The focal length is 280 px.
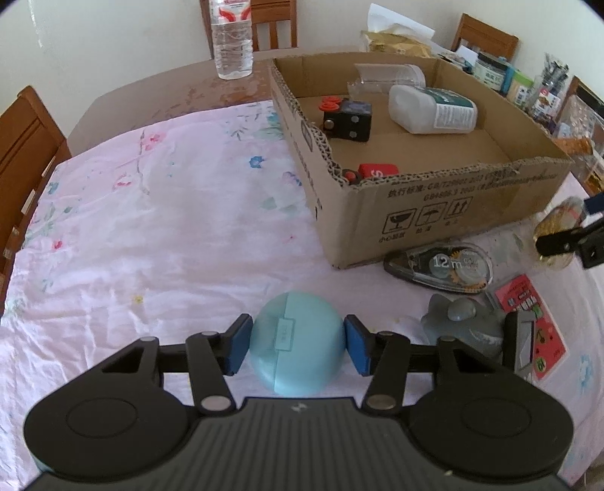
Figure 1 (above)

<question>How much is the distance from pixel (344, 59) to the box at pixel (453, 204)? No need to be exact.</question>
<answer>242 mm</answer>
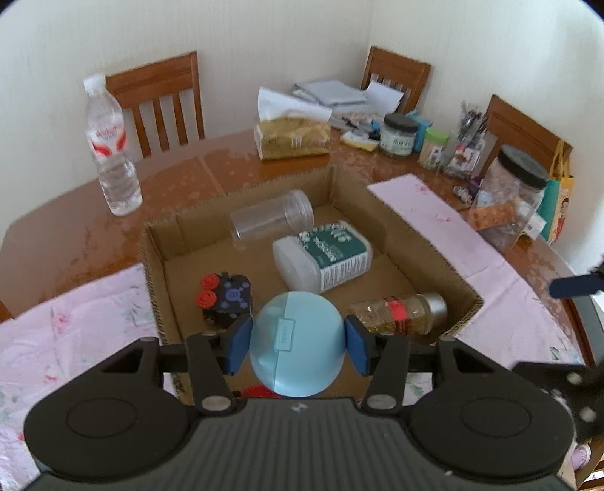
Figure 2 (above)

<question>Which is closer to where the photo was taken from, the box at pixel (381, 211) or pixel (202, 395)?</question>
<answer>pixel (202, 395)</answer>
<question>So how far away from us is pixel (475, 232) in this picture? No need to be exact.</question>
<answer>381 mm</answer>
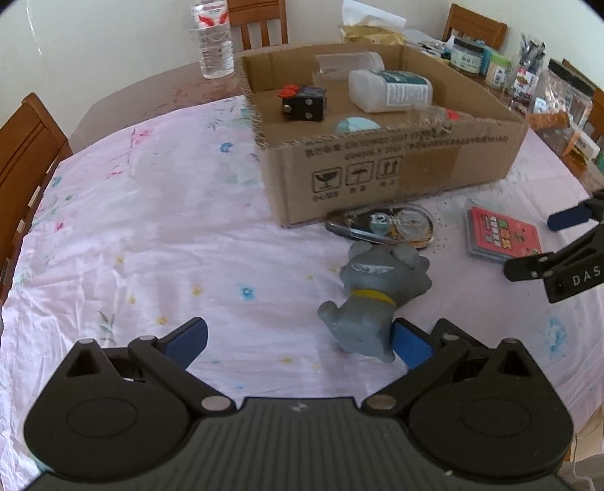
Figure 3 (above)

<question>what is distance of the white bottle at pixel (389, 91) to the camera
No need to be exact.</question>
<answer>247 mm</answer>
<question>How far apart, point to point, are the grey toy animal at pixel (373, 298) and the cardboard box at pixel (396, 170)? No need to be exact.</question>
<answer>102 mm</answer>
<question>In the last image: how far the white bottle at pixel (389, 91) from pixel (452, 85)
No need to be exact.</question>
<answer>102 mm</answer>
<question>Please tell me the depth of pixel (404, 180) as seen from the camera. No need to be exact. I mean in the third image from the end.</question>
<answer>128 mm</answer>
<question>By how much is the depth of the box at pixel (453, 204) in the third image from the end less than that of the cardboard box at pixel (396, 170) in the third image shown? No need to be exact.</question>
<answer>34 mm</answer>
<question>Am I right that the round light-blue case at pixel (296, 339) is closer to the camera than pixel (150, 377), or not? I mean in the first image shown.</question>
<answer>no</answer>
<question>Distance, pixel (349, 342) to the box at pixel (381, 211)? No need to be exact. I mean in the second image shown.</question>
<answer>203 mm</answer>
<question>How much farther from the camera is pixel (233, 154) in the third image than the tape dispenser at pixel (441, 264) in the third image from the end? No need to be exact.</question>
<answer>95 mm</answer>
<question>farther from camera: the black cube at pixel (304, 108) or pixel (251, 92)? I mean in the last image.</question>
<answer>the black cube at pixel (304, 108)</answer>
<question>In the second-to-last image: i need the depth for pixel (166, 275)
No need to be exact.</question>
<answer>290 mm</answer>
